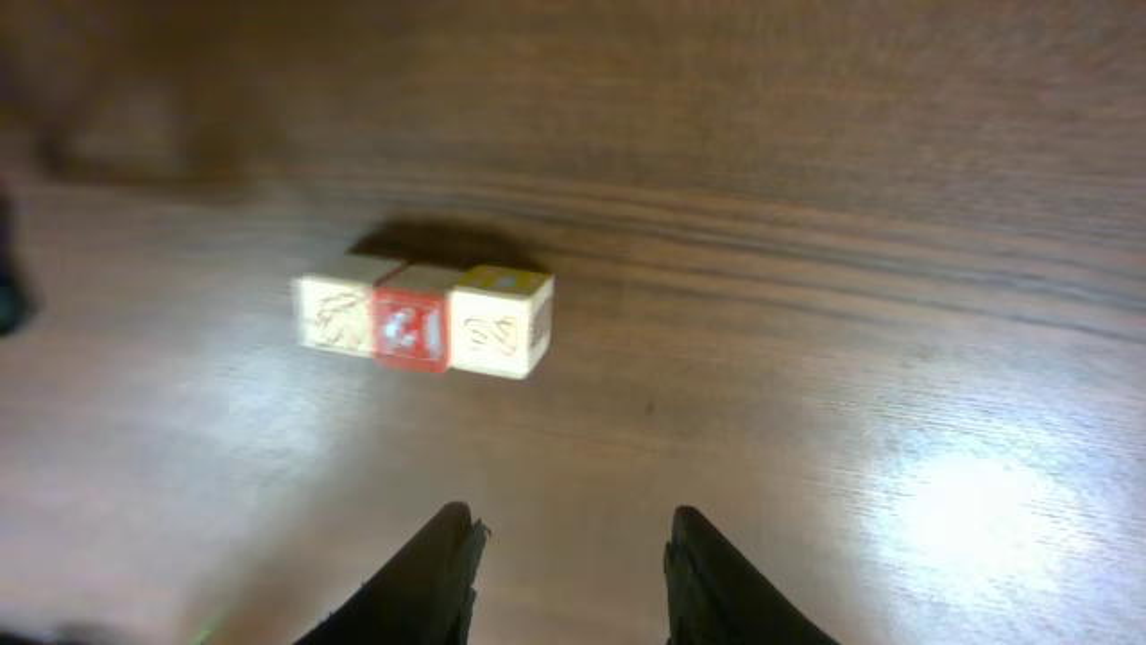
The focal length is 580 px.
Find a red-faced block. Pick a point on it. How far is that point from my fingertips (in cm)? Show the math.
Where the fingertips would meet: at (566, 534), depth: about 9.5 cm
Red-faced block: at (412, 296), depth: about 20.5 cm
Ahead = object depth - fingertip depth = 20.5 - 9.5 = 11.0 cm
Right of the fingertips: about -5.4 cm
Down from the fingertips: about -4.3 cm
Straight-line distance = sqrt(ahead^2 + right^2 + down^2) = sqrt(11.0^2 + (-5.4)^2 + (-4.3)^2) = 13.0 cm
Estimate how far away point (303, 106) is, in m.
0.222
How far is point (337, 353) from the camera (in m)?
0.261
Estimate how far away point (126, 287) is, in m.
0.276
